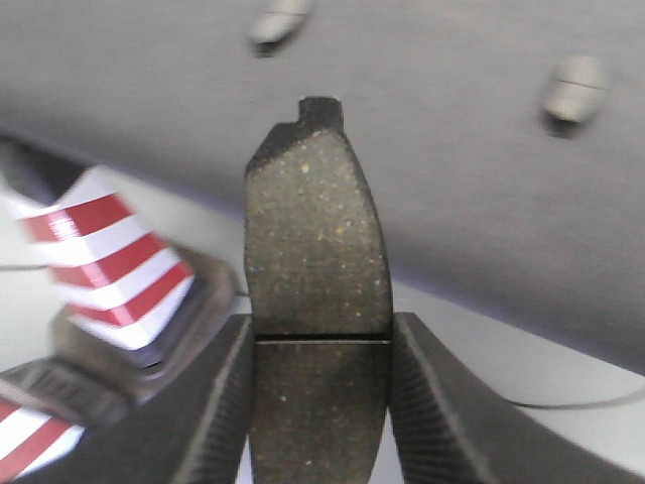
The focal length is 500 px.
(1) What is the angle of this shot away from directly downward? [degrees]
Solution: 31
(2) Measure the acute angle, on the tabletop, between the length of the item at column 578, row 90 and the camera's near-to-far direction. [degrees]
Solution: 40
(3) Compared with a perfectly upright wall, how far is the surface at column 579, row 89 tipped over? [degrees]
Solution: 88
